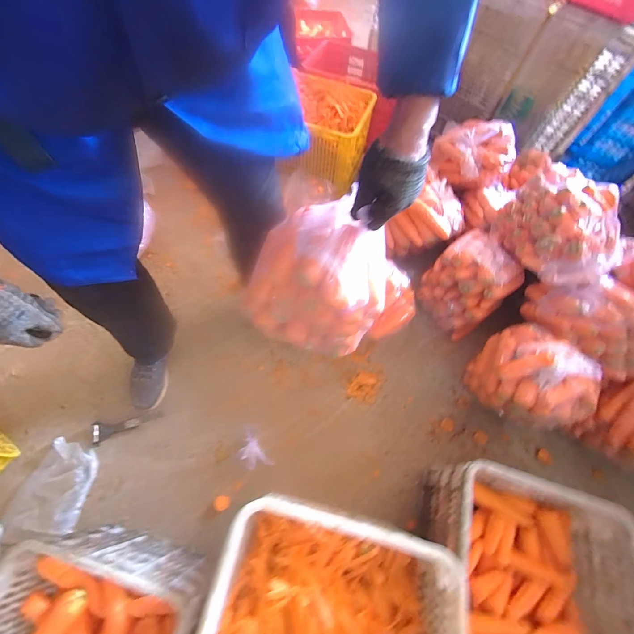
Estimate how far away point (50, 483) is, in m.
0.782
